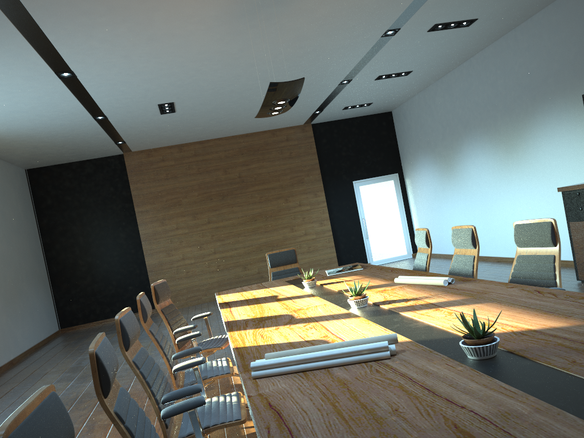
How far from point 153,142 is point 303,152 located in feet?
11.4

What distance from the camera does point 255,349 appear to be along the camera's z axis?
2743mm

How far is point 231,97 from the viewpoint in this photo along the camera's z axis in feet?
28.1

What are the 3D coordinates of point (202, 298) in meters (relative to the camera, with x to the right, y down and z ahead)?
(-2.07, 1.30, 11.72)

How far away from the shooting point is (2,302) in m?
8.50

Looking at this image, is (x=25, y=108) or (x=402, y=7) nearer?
(x=402, y=7)

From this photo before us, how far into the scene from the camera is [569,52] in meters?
6.79

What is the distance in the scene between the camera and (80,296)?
37.2 ft

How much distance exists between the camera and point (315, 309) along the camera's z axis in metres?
3.58

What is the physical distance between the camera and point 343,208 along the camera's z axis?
12438 millimetres

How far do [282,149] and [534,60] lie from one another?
236 inches

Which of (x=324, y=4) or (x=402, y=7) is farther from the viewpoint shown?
(x=402, y=7)

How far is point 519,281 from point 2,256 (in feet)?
27.9

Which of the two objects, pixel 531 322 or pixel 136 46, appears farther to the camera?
pixel 136 46

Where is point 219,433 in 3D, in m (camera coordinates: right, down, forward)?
(-0.54, 1.42, 3.77)

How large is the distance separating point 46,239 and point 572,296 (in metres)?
11.0

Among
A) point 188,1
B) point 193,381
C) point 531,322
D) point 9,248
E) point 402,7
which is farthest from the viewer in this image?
point 9,248

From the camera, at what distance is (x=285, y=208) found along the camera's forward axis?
12.1 m

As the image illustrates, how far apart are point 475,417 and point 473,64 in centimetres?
878

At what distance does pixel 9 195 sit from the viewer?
986 centimetres

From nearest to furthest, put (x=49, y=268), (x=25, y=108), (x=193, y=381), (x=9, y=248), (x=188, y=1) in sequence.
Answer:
1. (x=193, y=381)
2. (x=188, y=1)
3. (x=25, y=108)
4. (x=9, y=248)
5. (x=49, y=268)

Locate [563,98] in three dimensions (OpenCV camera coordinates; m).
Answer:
(3.79, -2.00, 7.06)

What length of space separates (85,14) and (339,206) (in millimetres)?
8394
